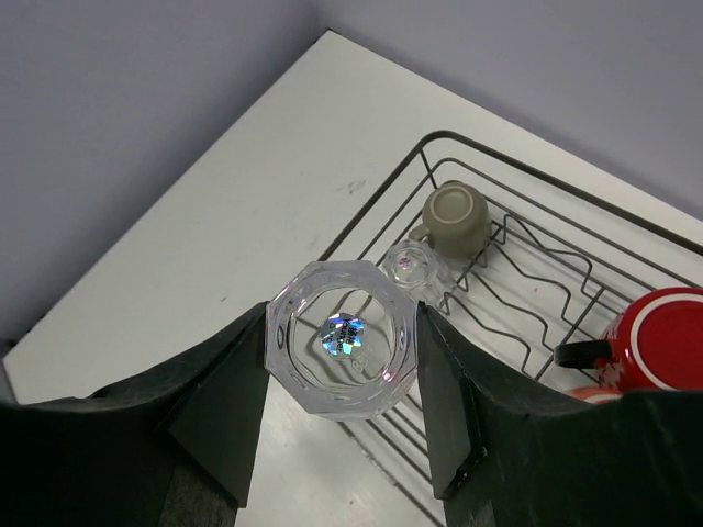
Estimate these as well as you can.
The scene depth at the point at 264,193 is 59 cm.
The estimated distance from the point at 145,109 to the point at 53,368 is 38 cm.
The scene depth at the point at 257,259 is 55 cm.
Between the point at 70,52 and the point at 53,368, the one more in the foreground is the point at 70,52.
The point at 113,424 is at a depth of 5 cm.
As the crow flies, the point at 264,193 to the point at 420,129 is 22 cm.
The distance of the point at 113,424 from the point at 257,259 is about 50 cm.
The distance between the lens and the point at 420,129 is 54 cm.
